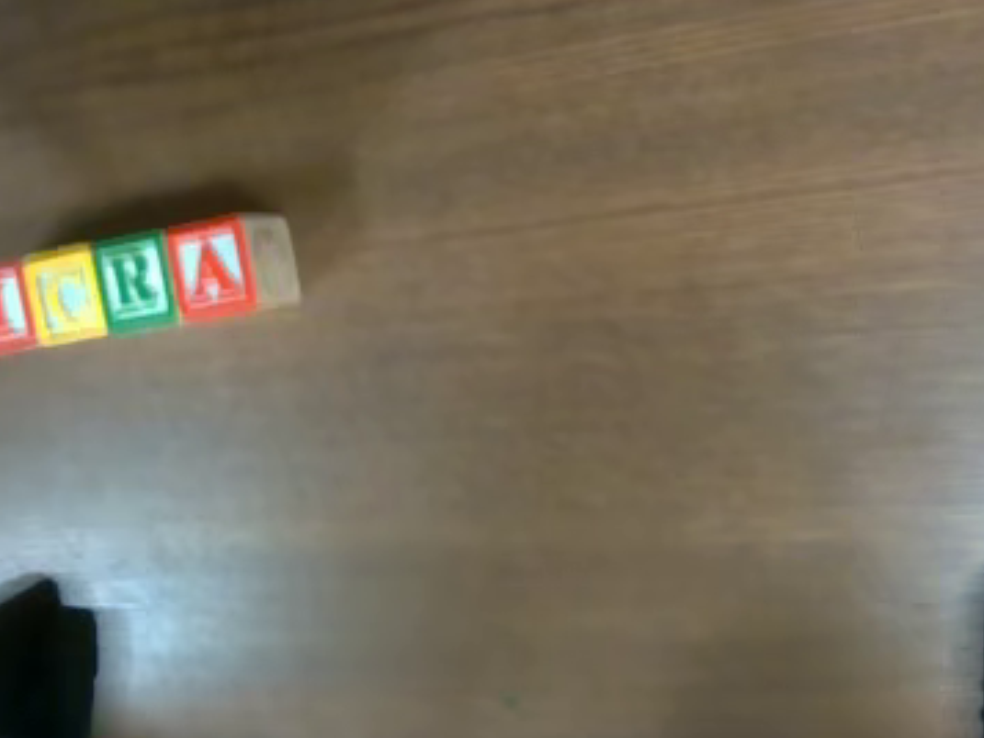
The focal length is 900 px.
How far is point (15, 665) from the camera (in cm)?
8.8
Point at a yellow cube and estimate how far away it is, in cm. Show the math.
Pixel: (62, 279)
Edge pixels: (55, 252), (72, 339)
Span in pixels = √((72 - 55)² + (339 - 252)²) = 89 px
True span ≈ 3.1 cm
Distance from the camera = focal length × true span / span in pixels = 900 × 3.1 / 89 = 31.3 cm
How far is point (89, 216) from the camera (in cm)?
34.1
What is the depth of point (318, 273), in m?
0.317
